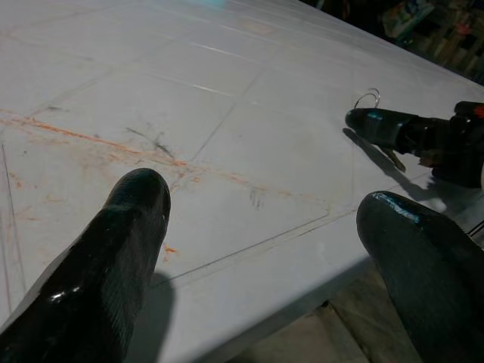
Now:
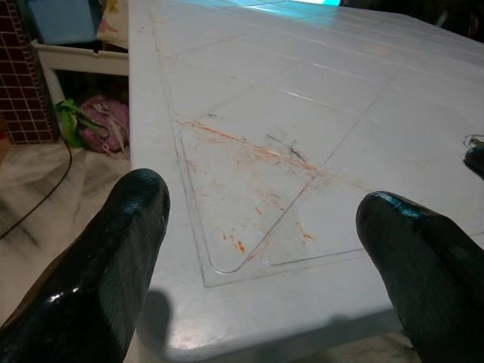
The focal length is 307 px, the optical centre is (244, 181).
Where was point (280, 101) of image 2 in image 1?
[148, 86]
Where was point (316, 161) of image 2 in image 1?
[186, 155]
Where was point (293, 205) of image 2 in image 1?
hidden
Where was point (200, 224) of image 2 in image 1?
[20, 261]
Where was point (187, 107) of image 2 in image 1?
[17, 99]
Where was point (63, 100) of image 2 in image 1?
out of view
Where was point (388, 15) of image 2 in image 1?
out of view
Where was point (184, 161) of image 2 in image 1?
[4, 174]
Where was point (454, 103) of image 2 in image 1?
[329, 81]
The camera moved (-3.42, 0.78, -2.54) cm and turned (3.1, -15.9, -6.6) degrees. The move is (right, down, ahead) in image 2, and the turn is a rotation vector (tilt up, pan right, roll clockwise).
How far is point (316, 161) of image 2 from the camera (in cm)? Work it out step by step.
In image 1: (186, 155)
Lens distortion: small
Corrected for the turn = (186, 155) rotated by (-3.1, 15.9, 6.6) degrees = (274, 170)
Shift in x = 274 - 316 = -42 px
Pixels from centre = 274 - 244 = 30 px
Depth = (focal length · move right - pixels from centre · move ahead) / shift = (307 · (-3.42) - 30 · (-2.54)) / (-42) = (-1049.94 - (-76.2)) / (-42) = -973.74 / (-42) = 23.2 cm
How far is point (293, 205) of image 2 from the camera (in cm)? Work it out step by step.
In image 1: hidden, so can't triangulate
Depth by eye ≈ 19.2 cm
